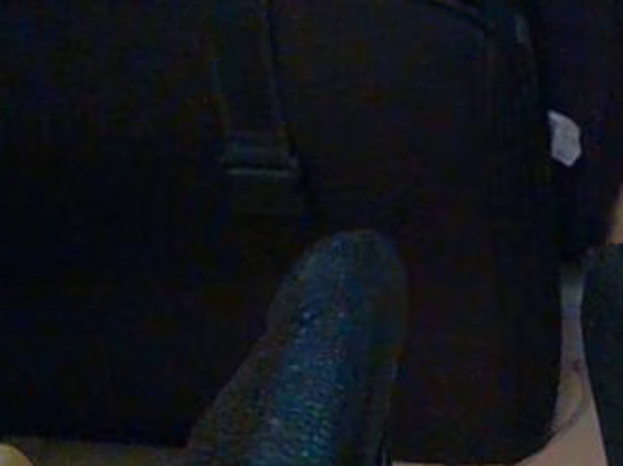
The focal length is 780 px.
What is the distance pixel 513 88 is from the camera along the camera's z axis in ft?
1.607

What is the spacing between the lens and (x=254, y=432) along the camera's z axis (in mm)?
64

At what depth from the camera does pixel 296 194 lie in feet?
1.770

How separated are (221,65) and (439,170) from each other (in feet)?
0.509

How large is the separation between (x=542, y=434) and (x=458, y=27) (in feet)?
1.497

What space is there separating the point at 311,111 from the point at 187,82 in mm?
81

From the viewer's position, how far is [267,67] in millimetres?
493

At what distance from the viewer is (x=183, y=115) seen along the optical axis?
527 mm

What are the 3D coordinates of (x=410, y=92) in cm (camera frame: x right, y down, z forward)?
(6.3, -8.9, 48.4)

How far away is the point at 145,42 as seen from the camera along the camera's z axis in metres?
0.505

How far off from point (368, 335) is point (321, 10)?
418mm

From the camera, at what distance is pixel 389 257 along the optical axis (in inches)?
3.63

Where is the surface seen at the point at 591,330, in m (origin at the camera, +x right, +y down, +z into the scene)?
(0.034, 0.012, 0.091)

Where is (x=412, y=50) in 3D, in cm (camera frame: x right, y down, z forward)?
(6.2, -11.2, 46.9)

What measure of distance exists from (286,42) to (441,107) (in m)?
0.104

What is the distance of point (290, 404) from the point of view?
6.6 cm

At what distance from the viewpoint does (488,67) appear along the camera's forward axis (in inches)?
18.55
